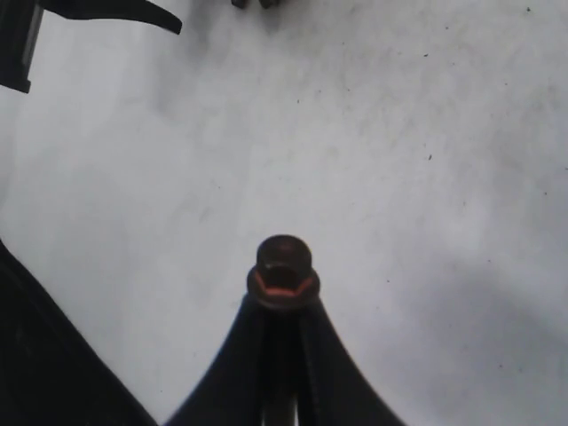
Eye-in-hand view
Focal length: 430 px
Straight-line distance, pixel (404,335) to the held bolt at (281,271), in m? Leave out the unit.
0.148
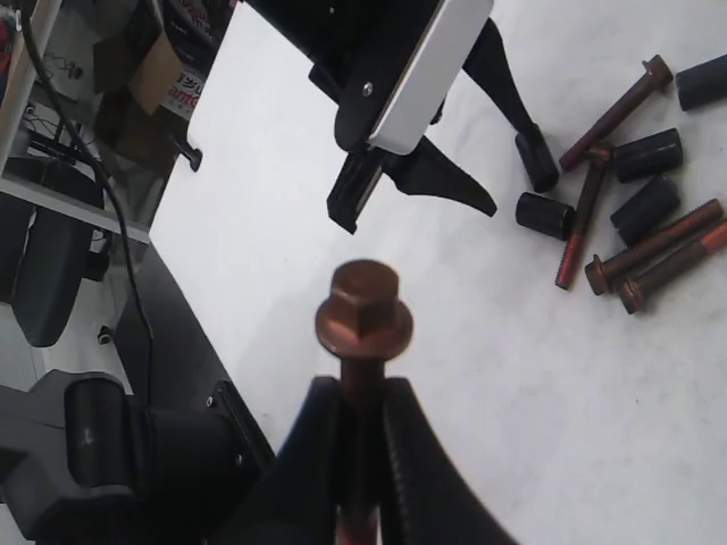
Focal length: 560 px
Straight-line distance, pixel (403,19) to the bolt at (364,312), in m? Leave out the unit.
0.150
